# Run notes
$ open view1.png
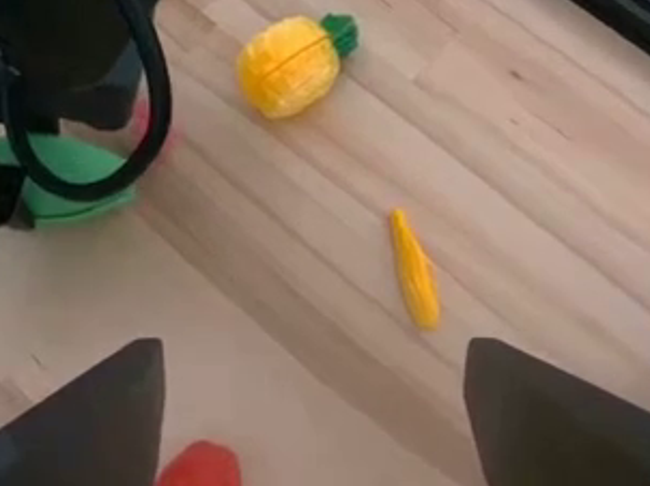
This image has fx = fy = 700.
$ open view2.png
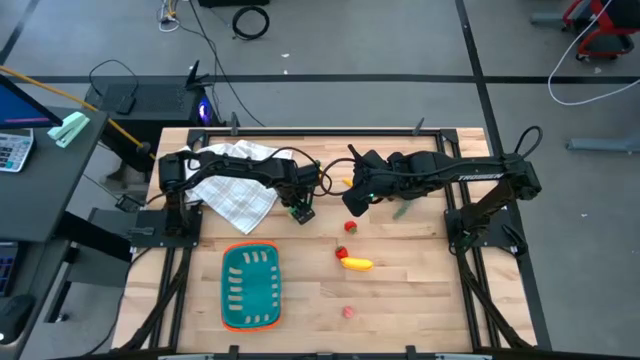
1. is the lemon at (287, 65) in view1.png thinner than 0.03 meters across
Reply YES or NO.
NO
